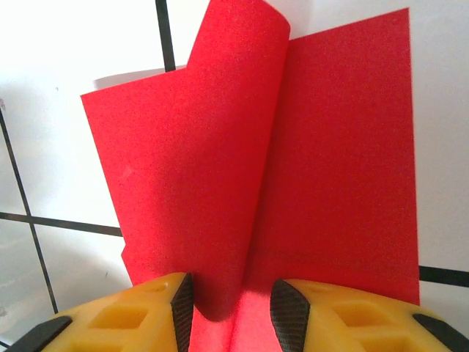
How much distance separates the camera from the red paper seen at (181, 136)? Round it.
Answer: Around 8 centimetres.
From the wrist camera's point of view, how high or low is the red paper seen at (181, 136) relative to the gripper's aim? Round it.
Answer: 5 centimetres up.
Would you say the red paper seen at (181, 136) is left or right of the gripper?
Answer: Left.
